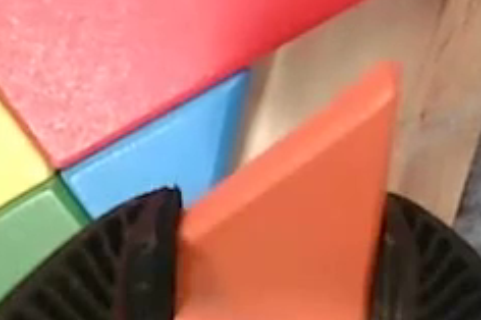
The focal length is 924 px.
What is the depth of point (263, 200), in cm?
11.8
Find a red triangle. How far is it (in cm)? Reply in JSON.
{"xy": [94, 9], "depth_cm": 14.1}
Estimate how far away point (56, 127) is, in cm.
14.8
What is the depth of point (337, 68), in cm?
14.8
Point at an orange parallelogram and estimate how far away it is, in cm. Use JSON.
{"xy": [268, 292], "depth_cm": 12.5}
